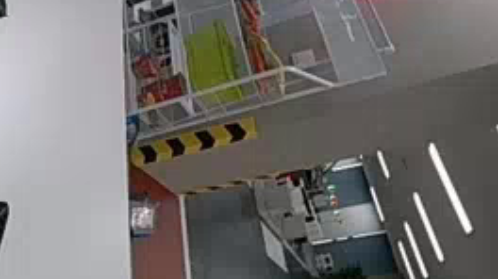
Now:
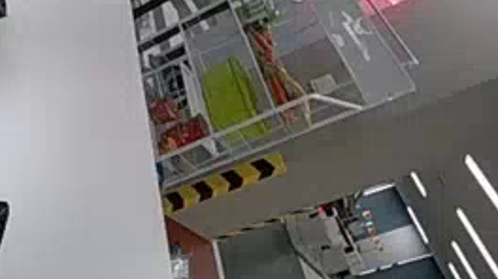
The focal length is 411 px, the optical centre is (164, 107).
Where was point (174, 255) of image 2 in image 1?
[140, 203]
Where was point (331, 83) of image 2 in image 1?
[311, 59]
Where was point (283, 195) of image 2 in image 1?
[252, 160]
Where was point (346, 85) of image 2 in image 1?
[325, 62]
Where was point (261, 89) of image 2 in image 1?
[241, 56]
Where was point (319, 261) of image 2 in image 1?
[280, 226]
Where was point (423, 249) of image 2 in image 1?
[378, 226]
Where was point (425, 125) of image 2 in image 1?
[392, 109]
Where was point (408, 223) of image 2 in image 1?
[368, 201]
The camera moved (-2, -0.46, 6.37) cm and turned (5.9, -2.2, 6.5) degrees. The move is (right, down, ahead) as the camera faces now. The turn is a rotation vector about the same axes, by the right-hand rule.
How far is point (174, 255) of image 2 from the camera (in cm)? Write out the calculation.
In image 1: (140, 203)
Lens distortion: small
With the camera's turn undone = (140, 203) rotated by (-5.9, 2.2, -6.5) degrees = (169, 250)
Shift in x = 169 − 174 = -5 px, too small to triangulate
Estimated depth ≈ 216.9 cm
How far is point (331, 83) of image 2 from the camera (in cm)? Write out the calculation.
In image 1: (311, 59)
Lens distortion: small
With the camera's turn undone = (311, 59) rotated by (-5.9, 2.2, -6.5) degrees = (324, 84)
Shift in x = 324 − 331 = -7 px, too small to triangulate
Estimated depth ≈ 234.0 cm
